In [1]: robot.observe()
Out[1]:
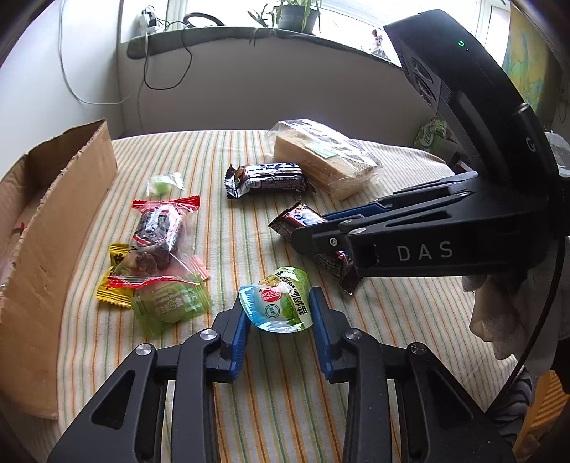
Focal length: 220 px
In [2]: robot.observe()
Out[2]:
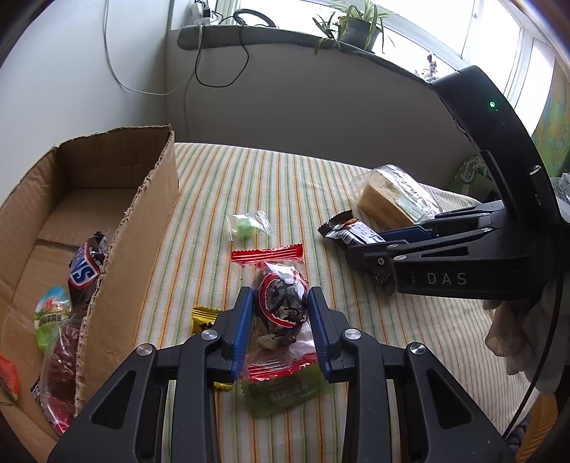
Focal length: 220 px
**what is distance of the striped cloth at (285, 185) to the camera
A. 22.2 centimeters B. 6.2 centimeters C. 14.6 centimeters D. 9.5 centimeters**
A. 22.2 centimeters

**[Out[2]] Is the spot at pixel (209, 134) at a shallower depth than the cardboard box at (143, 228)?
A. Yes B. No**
B. No

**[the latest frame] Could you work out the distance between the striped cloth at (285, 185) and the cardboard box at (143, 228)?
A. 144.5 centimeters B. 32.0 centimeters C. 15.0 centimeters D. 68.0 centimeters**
C. 15.0 centimeters

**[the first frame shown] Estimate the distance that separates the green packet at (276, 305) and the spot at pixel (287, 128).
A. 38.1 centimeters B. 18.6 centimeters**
B. 18.6 centimeters

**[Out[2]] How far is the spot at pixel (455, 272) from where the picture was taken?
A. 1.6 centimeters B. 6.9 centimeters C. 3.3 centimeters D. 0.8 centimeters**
B. 6.9 centimeters

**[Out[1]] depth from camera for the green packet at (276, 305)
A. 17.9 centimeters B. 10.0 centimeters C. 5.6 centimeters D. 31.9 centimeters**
B. 10.0 centimeters

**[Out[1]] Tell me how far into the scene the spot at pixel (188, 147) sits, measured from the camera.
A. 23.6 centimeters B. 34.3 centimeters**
A. 23.6 centimeters

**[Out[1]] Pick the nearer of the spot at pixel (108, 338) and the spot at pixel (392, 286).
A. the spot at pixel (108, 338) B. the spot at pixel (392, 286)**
A. the spot at pixel (108, 338)

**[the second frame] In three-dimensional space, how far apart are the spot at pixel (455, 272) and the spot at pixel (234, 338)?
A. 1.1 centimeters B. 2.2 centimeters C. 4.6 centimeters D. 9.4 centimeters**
D. 9.4 centimeters

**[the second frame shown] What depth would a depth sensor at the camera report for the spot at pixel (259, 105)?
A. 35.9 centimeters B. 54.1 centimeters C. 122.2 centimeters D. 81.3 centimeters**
B. 54.1 centimeters

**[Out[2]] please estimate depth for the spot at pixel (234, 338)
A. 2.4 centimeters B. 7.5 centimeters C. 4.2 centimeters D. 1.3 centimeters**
B. 7.5 centimeters

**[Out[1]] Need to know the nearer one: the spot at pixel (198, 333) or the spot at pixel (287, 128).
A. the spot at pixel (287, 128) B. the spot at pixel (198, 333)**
B. the spot at pixel (198, 333)

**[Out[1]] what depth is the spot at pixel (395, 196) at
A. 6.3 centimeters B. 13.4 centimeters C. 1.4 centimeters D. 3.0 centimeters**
B. 13.4 centimeters

